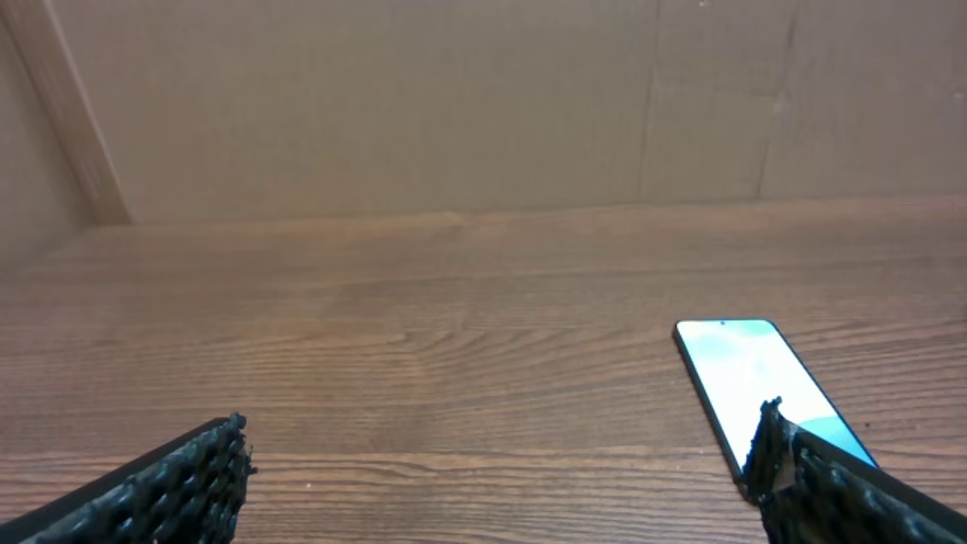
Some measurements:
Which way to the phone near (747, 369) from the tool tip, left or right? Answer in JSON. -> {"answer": "right"}
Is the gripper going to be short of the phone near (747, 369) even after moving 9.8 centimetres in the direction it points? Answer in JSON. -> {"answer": true}
